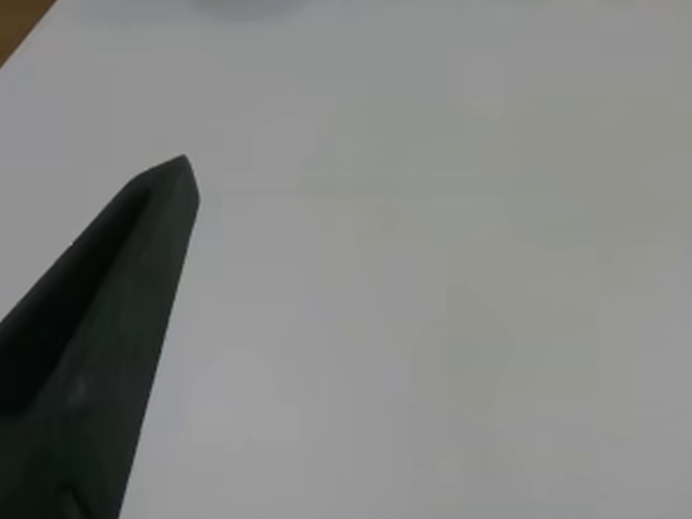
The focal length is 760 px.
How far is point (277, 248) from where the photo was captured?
1.049 feet

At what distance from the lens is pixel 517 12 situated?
0.44 m

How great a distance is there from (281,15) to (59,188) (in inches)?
6.99

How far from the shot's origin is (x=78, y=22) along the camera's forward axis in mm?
470

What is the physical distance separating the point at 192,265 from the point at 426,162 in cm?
11.5

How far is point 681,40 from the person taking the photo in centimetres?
40.8

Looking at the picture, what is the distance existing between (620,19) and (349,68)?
0.17 meters

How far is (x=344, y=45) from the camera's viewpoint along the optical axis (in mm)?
429

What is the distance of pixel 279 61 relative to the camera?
422 millimetres

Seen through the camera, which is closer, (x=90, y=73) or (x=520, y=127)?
(x=520, y=127)

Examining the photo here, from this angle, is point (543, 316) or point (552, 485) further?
point (543, 316)

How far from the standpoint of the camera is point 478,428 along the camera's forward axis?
252 millimetres

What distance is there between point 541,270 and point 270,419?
0.392ft

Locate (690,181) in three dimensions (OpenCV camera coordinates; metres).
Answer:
(0.157, -0.035, 0.326)

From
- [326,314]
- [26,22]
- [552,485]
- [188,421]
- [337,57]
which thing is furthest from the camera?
[26,22]

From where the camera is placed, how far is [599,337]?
0.894 feet

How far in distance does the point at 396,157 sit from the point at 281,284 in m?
0.09

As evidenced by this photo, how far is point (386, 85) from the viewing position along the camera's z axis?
15.70 inches

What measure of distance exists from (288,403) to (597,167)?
178 millimetres

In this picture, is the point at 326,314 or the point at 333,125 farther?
the point at 333,125

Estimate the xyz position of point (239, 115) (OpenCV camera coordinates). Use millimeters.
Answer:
(-53, -74, 389)

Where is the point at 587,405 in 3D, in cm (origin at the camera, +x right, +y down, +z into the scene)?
(8.3, 5.0, 25.3)

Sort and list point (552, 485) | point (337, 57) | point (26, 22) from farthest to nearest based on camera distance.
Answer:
1. point (26, 22)
2. point (337, 57)
3. point (552, 485)
